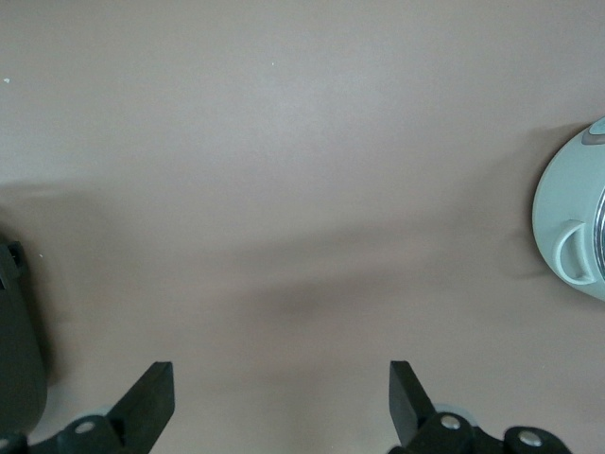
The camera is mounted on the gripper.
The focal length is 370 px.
[request] Distance of the point at 15,350 from the lens (mm)?
[reply] 512 mm
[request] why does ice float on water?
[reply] Ice is less dense than liquid water because its molecules spread out as it freezes.
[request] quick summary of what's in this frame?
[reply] A plain greyish-beige surface with a rounded pale mint item with a handle cut off at the right, a dark rounded object cut off at the left, and black gripper fingers at the bottom.
[request] From this vantage point, how far off is the spot at 134,43 (mm)?
[reply] 474 mm
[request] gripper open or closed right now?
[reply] Open, fingers spread apart
